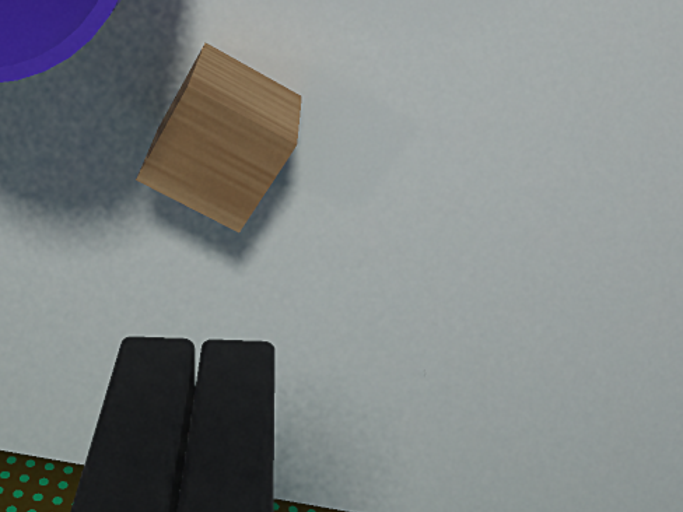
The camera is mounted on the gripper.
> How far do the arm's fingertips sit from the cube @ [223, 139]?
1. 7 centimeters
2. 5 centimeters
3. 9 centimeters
3
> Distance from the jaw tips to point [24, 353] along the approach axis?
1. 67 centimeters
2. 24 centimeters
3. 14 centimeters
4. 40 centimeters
3
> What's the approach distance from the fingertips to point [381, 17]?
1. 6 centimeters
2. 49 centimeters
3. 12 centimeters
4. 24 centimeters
3
